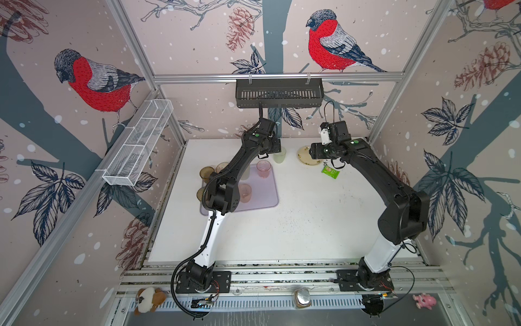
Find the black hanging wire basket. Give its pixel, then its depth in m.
(250, 93), 0.952 m
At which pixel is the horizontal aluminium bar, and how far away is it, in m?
(347, 75), 0.929 m
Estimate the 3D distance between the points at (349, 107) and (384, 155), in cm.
34.1
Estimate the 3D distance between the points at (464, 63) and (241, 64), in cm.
82.6
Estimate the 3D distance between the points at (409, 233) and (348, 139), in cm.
32.2
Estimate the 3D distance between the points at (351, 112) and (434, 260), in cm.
77.8
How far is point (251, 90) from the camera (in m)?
0.954
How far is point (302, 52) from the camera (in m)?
0.889
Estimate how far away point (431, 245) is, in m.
0.809
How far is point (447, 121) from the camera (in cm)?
71.4
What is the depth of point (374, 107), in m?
1.100
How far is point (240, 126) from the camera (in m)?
1.205
